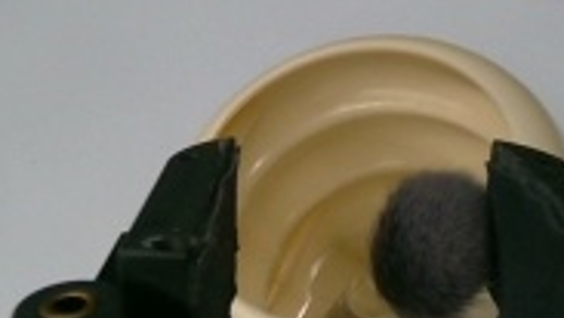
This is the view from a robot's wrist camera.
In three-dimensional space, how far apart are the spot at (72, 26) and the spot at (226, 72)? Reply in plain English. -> The spot at (72, 26) and the spot at (226, 72) are 0.126 m apart.
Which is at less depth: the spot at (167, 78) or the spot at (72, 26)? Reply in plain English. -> Comparing the spot at (167, 78) and the spot at (72, 26), the smaller distance from the camera belongs to the spot at (167, 78).
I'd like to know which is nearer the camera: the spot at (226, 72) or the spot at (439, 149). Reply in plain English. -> Looking at the spot at (226, 72) and the spot at (439, 149), the camera sits closer to the spot at (439, 149).
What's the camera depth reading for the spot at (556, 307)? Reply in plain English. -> In this image, the depth of the spot at (556, 307) is roughly 0.077 m.
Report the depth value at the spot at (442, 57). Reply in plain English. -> The distance between the lens and the spot at (442, 57) is 0.171 m.
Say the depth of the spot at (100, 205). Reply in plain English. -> The distance between the lens and the spot at (100, 205) is 0.315 m.
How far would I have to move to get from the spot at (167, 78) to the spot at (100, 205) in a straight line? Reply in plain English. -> The distance separating the spot at (167, 78) and the spot at (100, 205) is roughly 0.077 m.
